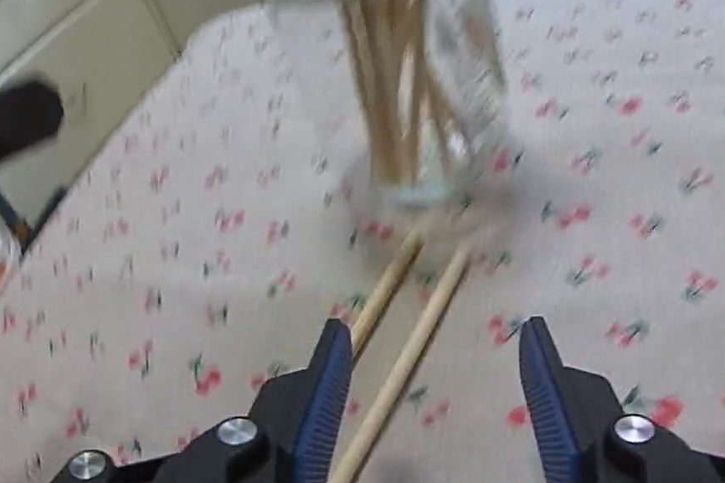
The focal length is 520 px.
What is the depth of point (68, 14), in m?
0.974
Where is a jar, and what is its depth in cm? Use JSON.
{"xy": [383, 16], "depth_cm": 15.9}
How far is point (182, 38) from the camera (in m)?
1.318
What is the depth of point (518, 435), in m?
0.140
